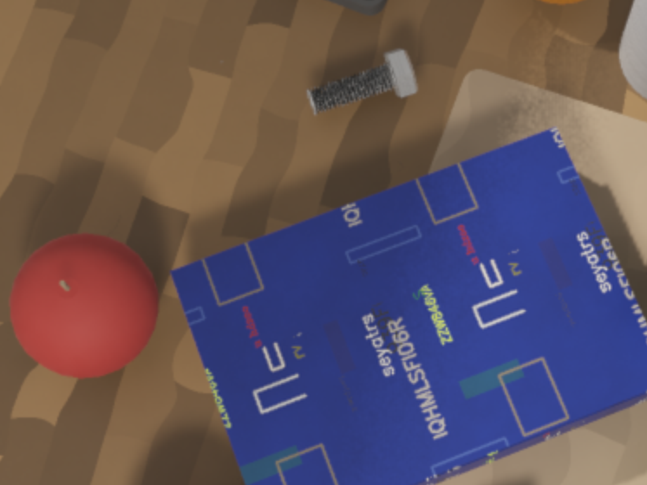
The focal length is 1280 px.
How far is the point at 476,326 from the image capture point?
0.650m

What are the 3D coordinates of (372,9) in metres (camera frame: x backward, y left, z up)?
(-0.738, -0.028, 0.134)

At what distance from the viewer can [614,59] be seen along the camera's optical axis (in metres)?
0.726

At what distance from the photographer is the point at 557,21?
2.413 ft

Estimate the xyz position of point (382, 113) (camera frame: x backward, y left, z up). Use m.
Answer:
(-0.726, -0.034, 0.073)

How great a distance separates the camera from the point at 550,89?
2.374 feet

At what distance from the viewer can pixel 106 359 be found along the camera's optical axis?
0.647m

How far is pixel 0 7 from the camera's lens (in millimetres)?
763

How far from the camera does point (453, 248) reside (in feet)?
2.175

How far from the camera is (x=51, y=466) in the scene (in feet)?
2.236

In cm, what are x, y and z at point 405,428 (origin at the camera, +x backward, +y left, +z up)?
(-63.8, -4.1, -9.3)

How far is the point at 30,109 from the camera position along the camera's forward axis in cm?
74.2
